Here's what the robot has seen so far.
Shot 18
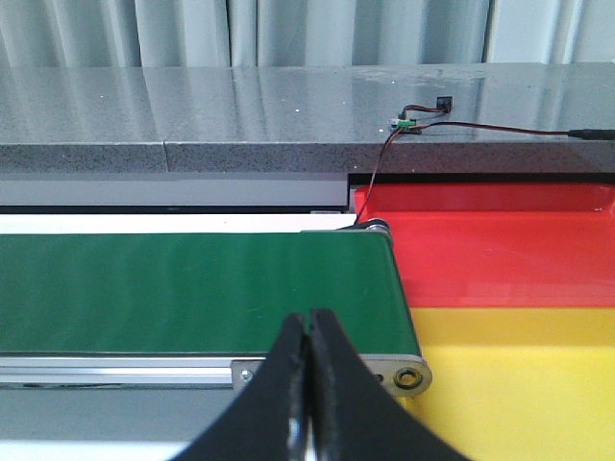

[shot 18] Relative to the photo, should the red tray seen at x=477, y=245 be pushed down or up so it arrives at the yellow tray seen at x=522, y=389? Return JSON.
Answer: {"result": "down"}
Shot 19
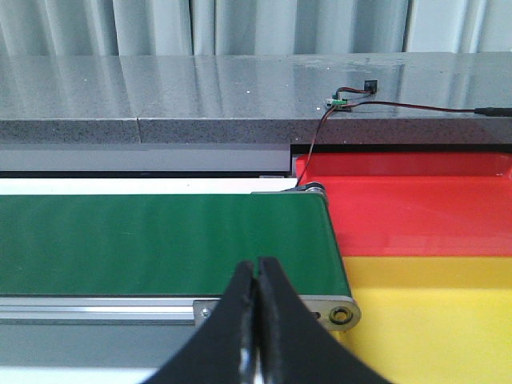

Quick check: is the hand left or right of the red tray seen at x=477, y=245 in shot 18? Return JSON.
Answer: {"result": "left"}
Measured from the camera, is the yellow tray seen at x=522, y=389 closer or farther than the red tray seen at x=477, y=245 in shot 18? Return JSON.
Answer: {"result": "closer"}
